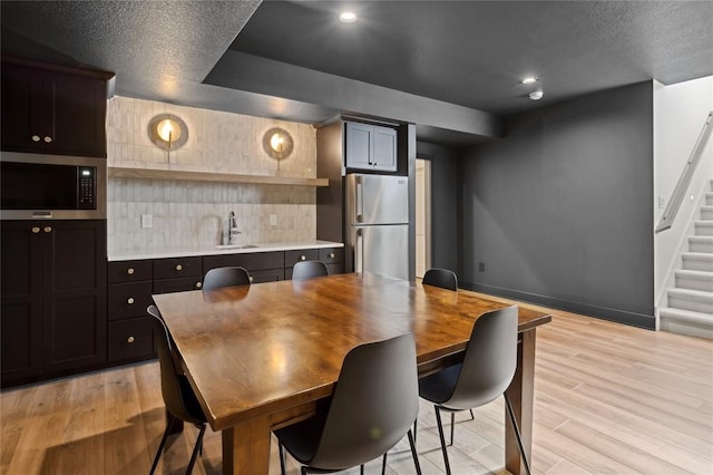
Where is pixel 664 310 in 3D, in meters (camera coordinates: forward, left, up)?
(3.98, -3.17, -0.75)

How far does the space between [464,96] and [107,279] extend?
406 centimetres

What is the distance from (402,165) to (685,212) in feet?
11.3

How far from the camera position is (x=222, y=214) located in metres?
4.08

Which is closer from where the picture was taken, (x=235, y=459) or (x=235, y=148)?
(x=235, y=459)

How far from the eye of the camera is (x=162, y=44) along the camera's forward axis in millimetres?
2480

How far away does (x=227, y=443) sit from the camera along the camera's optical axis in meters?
1.03

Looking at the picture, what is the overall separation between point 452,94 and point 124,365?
4208 mm

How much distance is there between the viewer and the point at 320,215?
4633 mm

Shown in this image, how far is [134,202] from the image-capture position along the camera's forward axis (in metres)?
3.62

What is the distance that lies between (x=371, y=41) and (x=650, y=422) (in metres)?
3.16

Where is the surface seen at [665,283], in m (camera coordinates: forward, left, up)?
(4.13, -3.30, -0.49)

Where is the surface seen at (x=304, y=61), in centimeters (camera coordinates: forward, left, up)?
(348, 47, 158)

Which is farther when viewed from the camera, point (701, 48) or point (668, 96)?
point (668, 96)

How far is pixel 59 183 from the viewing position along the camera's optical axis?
2.88 metres

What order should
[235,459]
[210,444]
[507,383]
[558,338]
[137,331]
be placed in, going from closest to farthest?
[235,459] < [507,383] < [210,444] < [137,331] < [558,338]

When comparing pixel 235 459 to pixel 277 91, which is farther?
pixel 277 91

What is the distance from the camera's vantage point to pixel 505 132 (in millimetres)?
5477

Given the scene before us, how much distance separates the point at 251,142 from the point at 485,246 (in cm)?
368

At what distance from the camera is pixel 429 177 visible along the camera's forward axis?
5.98 meters

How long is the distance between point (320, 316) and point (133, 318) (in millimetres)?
2113

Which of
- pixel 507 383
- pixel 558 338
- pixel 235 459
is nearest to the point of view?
pixel 235 459

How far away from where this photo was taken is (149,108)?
3.68 metres
